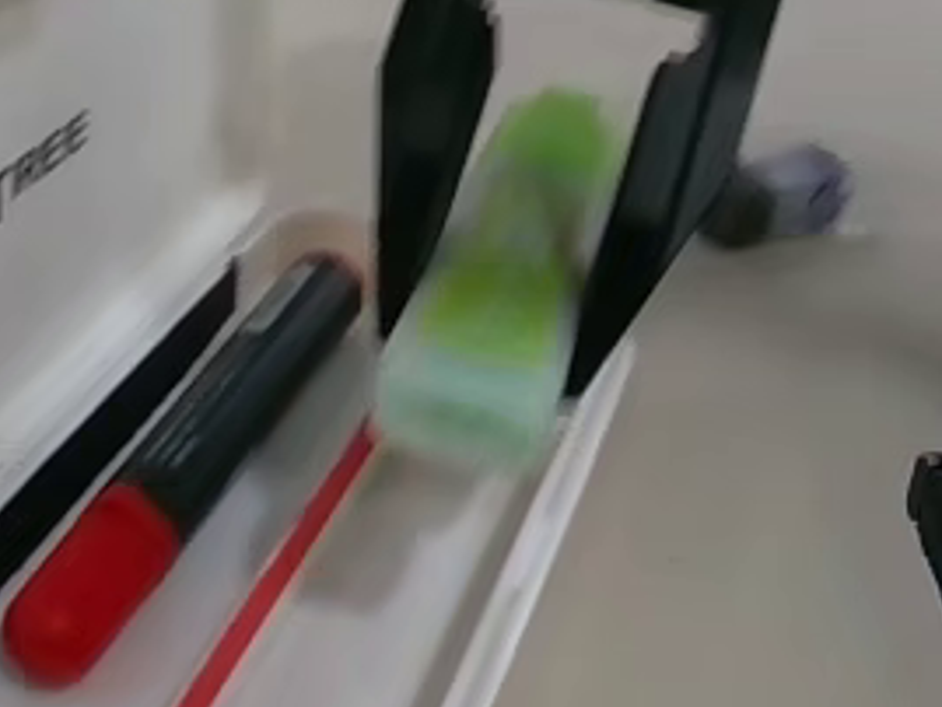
Input: Reading the photo row by row from the top, which of the lime-green marker @ [499, 285] or the black-barrelled red-capped marker @ [169, 477] would you reach first?
Output: the lime-green marker
Input: Is the lime-green marker @ [499, 285]'s center x pixel coordinate less than the black-barrelled red-capped marker @ [169, 477]'s?
Output: no
Input: Where should a robot be, left or right of the black-barrelled red-capped marker @ [169, 477], to push it away from the side edge of the picture it's nearest?
Output: left
Input: Which of the lime-green marker @ [499, 285] or the black-barrelled red-capped marker @ [169, 477] leaves more empty space between itself and the top of the image?
Output: the black-barrelled red-capped marker
